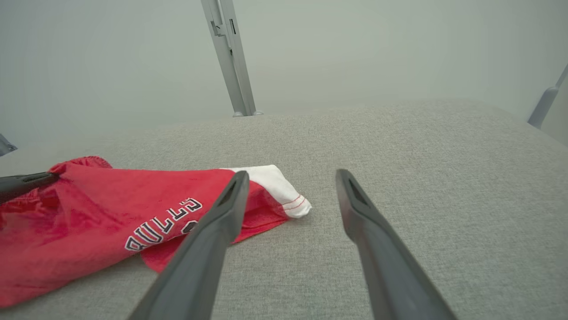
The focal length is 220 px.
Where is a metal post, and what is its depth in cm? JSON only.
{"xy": [228, 58], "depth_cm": 62.3}
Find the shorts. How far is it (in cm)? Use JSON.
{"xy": [111, 214], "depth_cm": 19.6}
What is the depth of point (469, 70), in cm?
60.1
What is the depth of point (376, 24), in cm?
54.6
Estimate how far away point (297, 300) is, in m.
0.156
